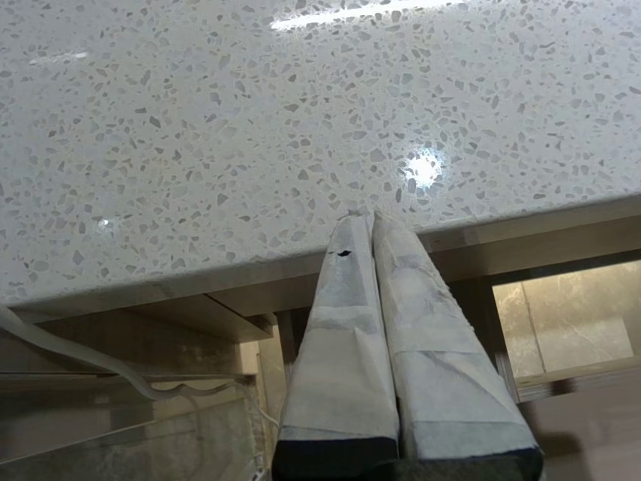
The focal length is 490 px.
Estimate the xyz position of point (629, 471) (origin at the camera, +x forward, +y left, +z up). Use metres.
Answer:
(0.692, -0.449, -0.337)

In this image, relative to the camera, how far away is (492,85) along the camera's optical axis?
0.595 feet

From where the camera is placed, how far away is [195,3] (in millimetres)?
190

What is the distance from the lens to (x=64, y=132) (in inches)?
7.05

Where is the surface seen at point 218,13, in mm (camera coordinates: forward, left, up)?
(189, 40, 88)

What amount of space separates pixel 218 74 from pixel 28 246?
3.61 inches

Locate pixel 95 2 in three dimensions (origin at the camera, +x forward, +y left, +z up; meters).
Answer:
(0.192, 0.090, 0.094)

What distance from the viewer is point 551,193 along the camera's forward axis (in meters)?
0.170

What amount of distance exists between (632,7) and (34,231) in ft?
0.794

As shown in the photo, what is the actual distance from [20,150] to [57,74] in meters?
0.033

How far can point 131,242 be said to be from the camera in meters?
0.168

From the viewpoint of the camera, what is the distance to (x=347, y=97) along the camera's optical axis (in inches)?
7.08

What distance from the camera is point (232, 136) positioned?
17.7 cm

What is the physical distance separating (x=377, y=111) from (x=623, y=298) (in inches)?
30.54

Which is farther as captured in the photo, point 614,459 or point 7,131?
point 614,459

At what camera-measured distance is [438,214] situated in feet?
0.549

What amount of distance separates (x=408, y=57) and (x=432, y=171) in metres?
0.047

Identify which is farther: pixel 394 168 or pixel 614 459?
pixel 614 459

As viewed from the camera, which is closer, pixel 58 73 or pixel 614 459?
pixel 58 73

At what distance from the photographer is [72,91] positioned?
183 mm

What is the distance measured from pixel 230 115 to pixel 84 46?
6.5cm
